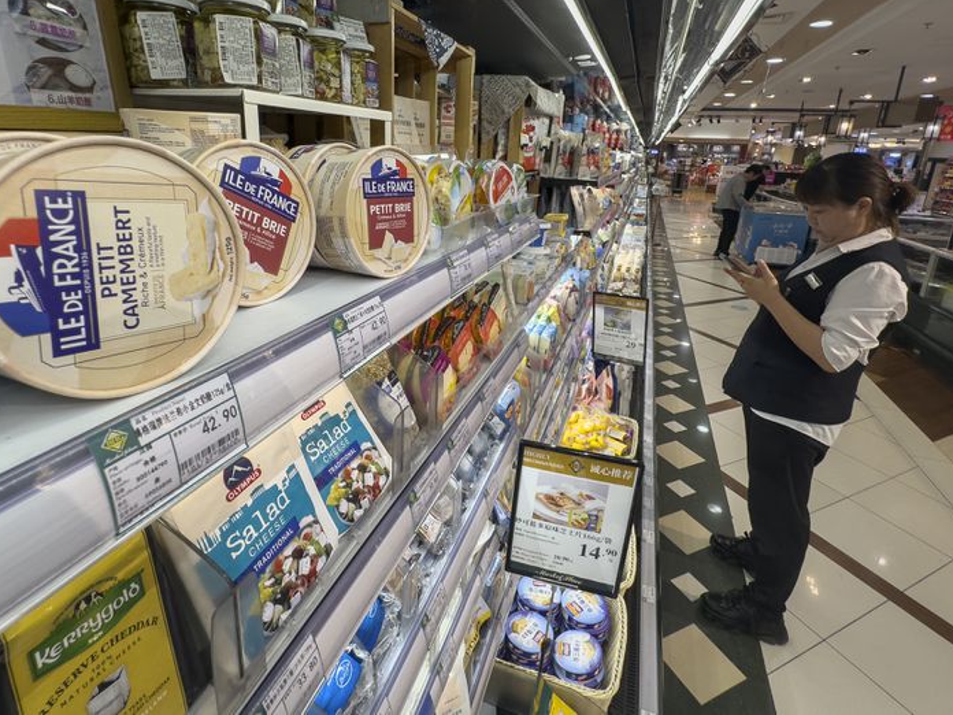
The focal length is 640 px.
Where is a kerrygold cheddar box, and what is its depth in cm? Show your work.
Location: (97, 644)
Endpoints: (19, 708), (160, 595)
Size in the image = √((160 − 19)² + (708 − 595)²) = 181 px
Real size ≈ 7.4 cm
Distance = focal length × real size / size in the image = 640 × 7.4 / 181 = 26.2 cm
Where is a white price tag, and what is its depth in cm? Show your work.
Location: (167, 445)
Endpoints: (107, 488), (237, 397)
Size in the image = √((237 − 107)² + (488 − 397)²) = 159 px
Real size ≈ 5.3 cm
Distance = focal length × real size / size in the image = 640 × 5.3 / 159 = 21.3 cm
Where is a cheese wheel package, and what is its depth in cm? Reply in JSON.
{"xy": [85, 266], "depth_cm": 21.2}
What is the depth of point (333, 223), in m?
0.347
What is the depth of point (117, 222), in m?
0.218
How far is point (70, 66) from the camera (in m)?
0.385
